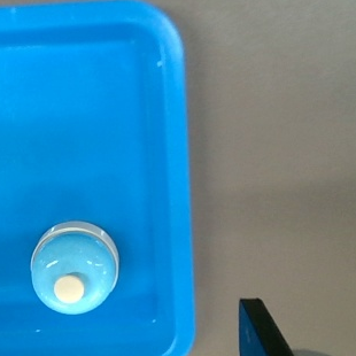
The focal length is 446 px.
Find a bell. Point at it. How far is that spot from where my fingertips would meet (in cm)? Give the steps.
Where the fingertips would meet: pixel (107, 308), depth: about 16.4 cm
Bell: pixel (72, 265), depth: about 30.0 cm
Ahead = object depth - fingertip depth = 30.0 - 16.4 = 13.6 cm
Right of the fingertips: about -3.2 cm
Down from the fingertips: about 2.1 cm
Straight-line distance = sqrt(ahead^2 + right^2 + down^2) = sqrt(13.6^2 + (-3.2)^2 + 2.1^2) = 14.1 cm
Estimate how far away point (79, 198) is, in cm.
32.7
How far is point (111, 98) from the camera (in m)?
0.312
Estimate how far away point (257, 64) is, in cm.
31.1
